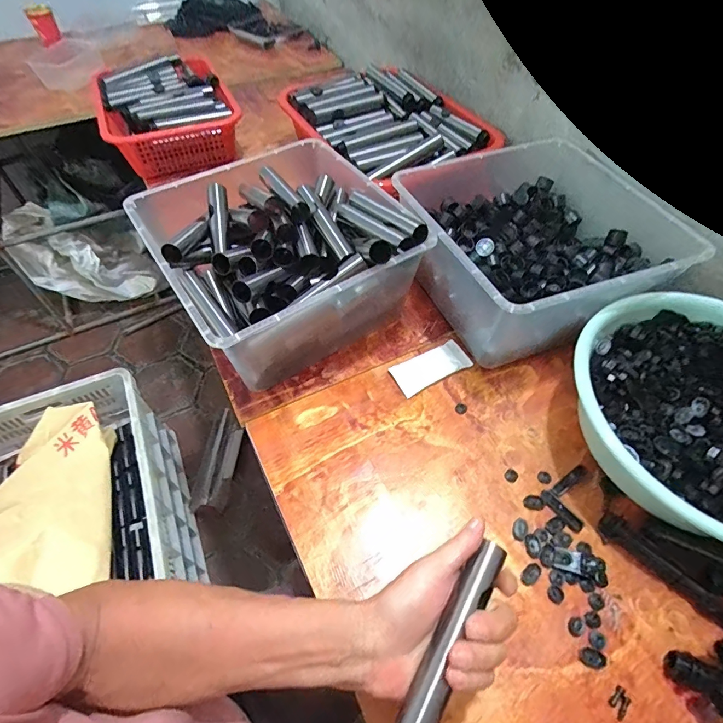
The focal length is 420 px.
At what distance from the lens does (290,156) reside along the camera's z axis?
2.126ft

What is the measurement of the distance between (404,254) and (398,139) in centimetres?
35.1

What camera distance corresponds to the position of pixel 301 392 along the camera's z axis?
55.5 centimetres

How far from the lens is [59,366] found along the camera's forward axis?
1.420 meters

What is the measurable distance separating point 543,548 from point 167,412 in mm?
1147

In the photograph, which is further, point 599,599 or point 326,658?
point 599,599

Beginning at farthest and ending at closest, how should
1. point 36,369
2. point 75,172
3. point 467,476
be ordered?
point 36,369 → point 75,172 → point 467,476

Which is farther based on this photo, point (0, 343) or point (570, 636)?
point (0, 343)

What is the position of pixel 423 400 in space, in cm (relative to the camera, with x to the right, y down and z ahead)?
(8.1, 5.1, 54.3)

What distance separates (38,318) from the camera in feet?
4.972

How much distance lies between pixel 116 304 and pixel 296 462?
1.321m

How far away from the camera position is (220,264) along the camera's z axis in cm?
52.9

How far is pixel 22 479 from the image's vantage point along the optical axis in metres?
0.904

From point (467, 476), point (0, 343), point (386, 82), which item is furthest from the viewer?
point (0, 343)

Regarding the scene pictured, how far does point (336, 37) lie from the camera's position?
1.166 metres

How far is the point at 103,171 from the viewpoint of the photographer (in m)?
1.172

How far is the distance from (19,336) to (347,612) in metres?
1.798

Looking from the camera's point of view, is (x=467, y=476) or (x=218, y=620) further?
(x=467, y=476)

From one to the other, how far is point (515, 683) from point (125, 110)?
42.60 inches

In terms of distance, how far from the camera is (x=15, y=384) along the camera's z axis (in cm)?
137.8

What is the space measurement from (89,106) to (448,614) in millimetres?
1268

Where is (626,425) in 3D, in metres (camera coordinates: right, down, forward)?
(0.279, 0.068, 0.441)

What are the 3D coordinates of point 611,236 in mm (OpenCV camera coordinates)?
(349, -173, 591)
